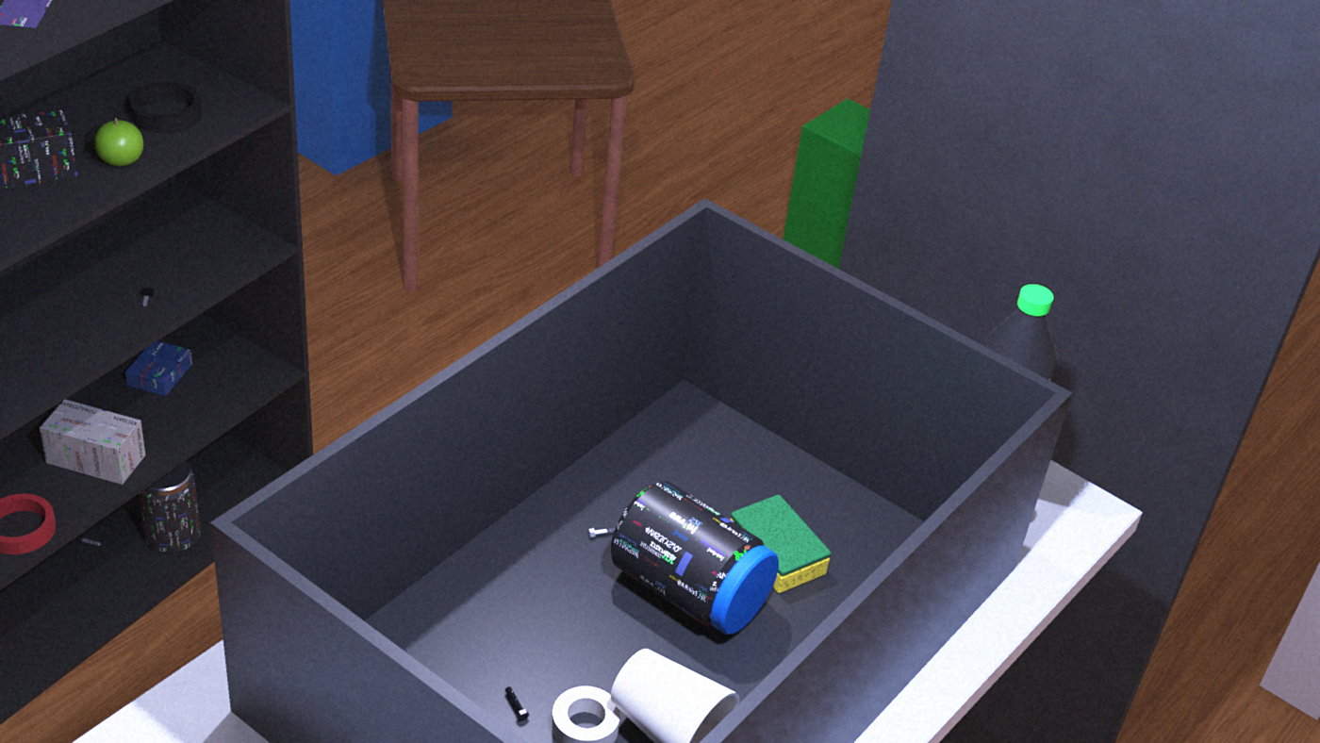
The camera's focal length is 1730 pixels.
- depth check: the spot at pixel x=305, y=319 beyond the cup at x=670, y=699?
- Yes.
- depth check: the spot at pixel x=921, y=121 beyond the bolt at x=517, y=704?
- Yes.
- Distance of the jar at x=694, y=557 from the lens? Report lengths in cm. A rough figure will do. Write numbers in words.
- One hundred forty-eight centimetres.
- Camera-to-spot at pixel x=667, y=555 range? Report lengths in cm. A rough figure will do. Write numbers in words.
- One hundred forty-nine centimetres.
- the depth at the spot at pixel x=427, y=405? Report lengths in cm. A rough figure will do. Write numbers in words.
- One hundred forty-two centimetres.
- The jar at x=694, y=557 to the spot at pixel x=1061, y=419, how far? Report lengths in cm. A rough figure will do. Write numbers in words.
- Thirty-four centimetres.
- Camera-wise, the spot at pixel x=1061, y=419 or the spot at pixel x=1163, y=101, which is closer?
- The spot at pixel x=1061, y=419.
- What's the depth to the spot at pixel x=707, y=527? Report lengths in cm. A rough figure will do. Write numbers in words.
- One hundred fifty centimetres.
